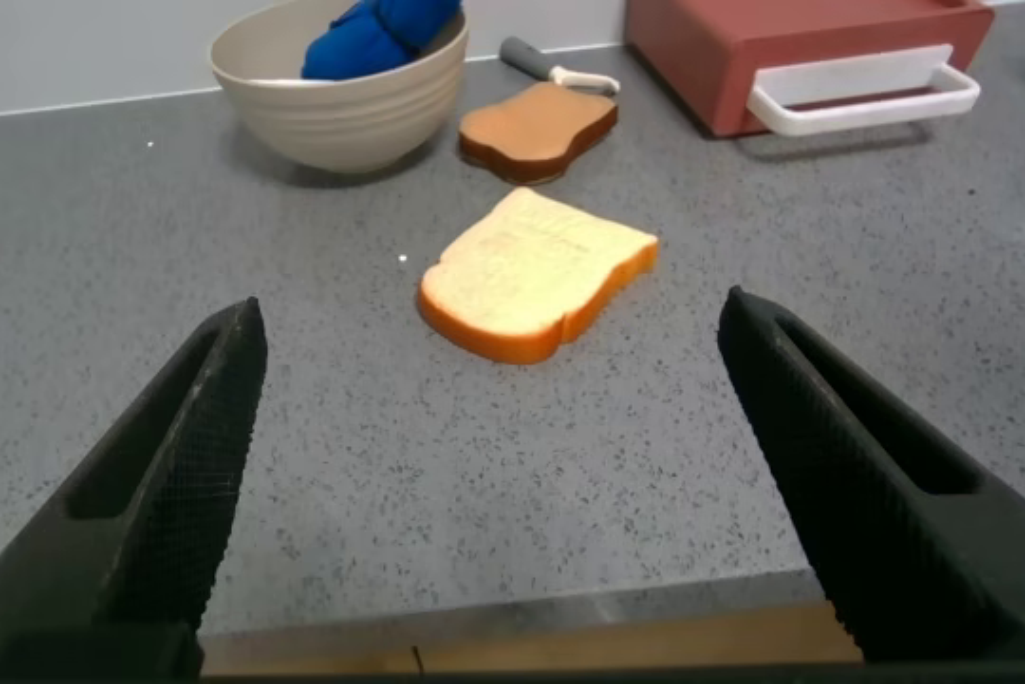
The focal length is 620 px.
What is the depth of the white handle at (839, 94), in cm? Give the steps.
Real span ≈ 15.7 cm
Opposite edges: (748, 107), (968, 77)
Apparent span = √((968 - 748)² + (107 - 77)²) = 222 px
Depth = focal length · real span / apparent span = 620 · 15.7 / 222 = 43.8 cm
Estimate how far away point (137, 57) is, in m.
0.620
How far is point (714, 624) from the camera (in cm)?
25.4
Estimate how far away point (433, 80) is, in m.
0.429
